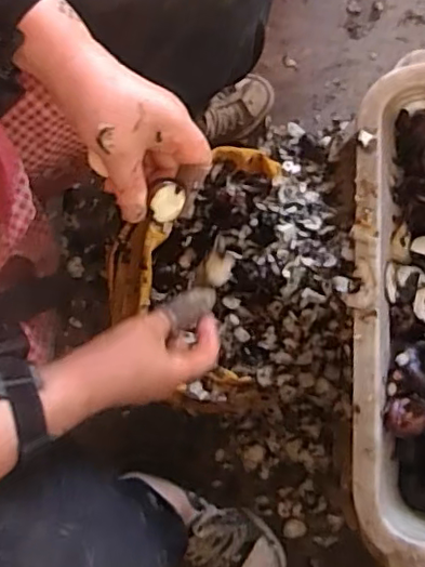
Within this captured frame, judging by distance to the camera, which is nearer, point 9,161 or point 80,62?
point 80,62

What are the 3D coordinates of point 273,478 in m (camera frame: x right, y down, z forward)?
(0.078, 0.255, 0.893)

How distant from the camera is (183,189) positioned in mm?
449

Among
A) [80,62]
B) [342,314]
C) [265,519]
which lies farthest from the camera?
[265,519]

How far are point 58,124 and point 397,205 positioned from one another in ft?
0.96

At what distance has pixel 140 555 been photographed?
484 mm

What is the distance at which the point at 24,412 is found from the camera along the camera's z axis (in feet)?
1.44

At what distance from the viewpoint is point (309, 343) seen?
77.7 centimetres

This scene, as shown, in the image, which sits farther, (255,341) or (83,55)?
(255,341)

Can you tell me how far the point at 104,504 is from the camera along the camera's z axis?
0.48m

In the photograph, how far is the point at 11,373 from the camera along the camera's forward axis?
0.45 m

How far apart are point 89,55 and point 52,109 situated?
0.12 meters

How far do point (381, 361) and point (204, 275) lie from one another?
0.486 ft

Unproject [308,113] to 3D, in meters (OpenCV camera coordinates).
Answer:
(0.141, -0.251, 0.921)

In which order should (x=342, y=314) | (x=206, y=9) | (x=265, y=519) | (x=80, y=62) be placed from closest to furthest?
(x=80, y=62) < (x=206, y=9) < (x=342, y=314) < (x=265, y=519)

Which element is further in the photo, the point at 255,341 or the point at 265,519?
the point at 265,519

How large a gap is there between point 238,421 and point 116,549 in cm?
43.4

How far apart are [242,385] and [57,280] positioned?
303 mm

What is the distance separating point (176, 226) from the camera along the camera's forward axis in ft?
2.69

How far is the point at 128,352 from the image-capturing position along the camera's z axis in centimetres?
48.4

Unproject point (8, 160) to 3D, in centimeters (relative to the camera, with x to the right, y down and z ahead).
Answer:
(-16.3, -9.7, 48.6)

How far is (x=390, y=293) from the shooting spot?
1.700ft

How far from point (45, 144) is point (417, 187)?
12.57 inches
